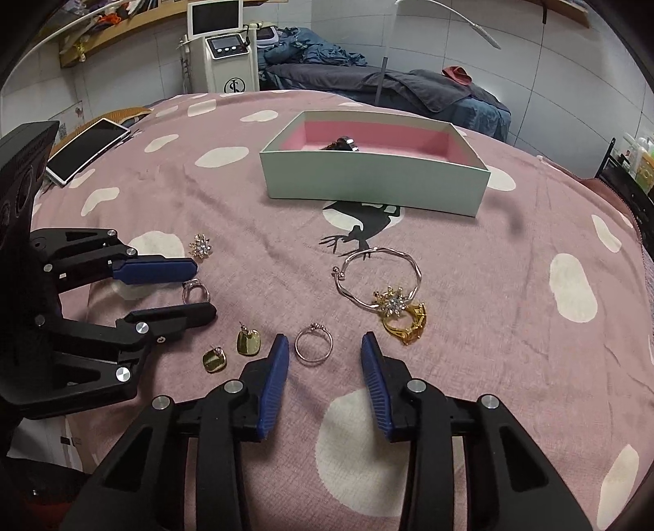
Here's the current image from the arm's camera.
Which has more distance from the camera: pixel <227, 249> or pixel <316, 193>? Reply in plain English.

That would be pixel <316, 193>.

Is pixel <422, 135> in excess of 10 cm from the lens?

yes

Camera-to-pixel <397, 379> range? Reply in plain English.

8.5 cm from the camera.

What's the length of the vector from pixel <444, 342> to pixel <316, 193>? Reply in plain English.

Somewhere around 16.0 cm.

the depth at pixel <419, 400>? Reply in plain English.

Close to 7.1 cm.

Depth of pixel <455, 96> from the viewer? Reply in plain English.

Roughly 60.3 cm.

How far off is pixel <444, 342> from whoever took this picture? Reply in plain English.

12.1 cm, roughly.

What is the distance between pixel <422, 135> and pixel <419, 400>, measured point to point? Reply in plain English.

approx 31.8 cm

